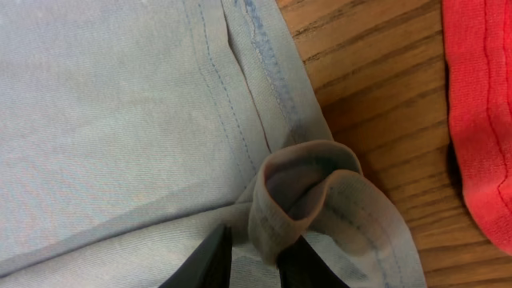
Seen from the gripper's frame, the fingertips reach the red garment at (477, 18) by moving 7.6 cm right, 7.3 cm up and 2.7 cm forward.
